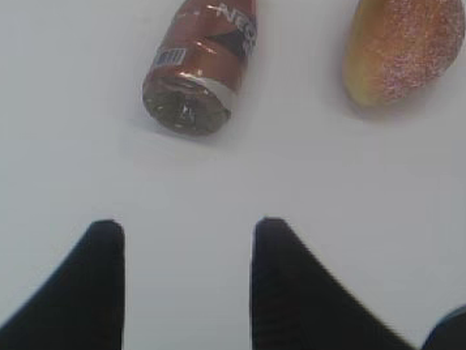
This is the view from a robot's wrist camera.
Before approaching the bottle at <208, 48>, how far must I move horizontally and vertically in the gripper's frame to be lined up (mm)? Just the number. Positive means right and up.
15, -40
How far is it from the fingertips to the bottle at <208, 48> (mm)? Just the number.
277
